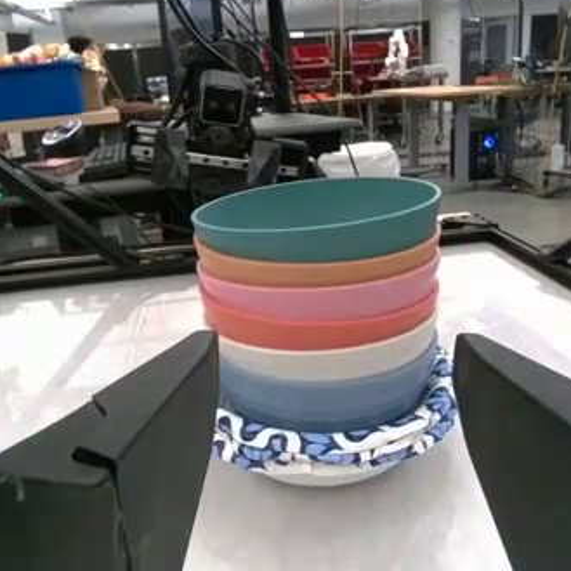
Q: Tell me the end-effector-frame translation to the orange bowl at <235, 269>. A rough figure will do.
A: Left: 0.03 metres / down: 0.05 metres / forward: 0.17 metres.
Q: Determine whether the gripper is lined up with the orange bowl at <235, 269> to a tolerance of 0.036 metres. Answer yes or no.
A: No.
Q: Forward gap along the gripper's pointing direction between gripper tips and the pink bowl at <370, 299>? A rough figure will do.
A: 0.16 metres.
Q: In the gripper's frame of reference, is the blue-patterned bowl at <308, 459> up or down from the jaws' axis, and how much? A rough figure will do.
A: Down: 0.15 metres.
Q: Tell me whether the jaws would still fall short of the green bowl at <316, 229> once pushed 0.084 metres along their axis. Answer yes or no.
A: Yes.
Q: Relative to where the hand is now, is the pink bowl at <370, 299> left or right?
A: Right.
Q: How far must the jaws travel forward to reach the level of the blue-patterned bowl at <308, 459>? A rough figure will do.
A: 0.15 metres.
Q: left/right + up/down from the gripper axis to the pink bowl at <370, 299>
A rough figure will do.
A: Right: 0.04 metres / down: 0.06 metres.
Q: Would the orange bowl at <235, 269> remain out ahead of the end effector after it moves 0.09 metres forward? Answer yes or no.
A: Yes.
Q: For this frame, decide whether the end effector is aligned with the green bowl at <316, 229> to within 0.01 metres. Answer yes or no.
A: No.
